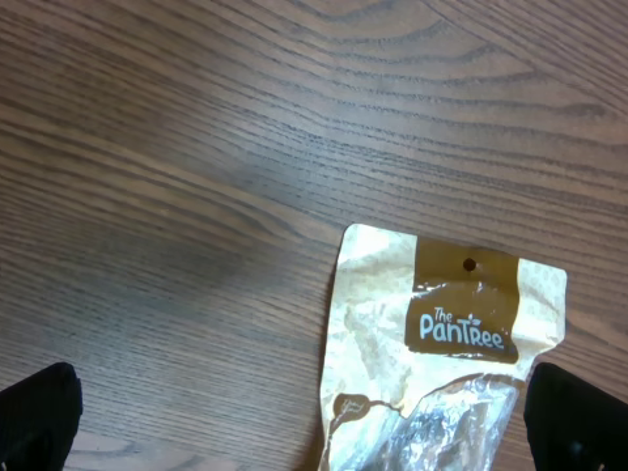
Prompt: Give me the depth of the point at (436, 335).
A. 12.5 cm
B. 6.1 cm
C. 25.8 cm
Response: C.

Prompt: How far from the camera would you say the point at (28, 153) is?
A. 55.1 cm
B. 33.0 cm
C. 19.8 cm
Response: C.

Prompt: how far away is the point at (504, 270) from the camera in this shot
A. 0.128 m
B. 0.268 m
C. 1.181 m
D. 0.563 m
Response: B.

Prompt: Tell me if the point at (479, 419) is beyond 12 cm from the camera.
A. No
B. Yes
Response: B.

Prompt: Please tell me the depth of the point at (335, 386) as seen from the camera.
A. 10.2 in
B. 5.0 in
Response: A.

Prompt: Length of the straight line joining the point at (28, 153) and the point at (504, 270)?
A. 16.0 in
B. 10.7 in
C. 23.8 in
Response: B.

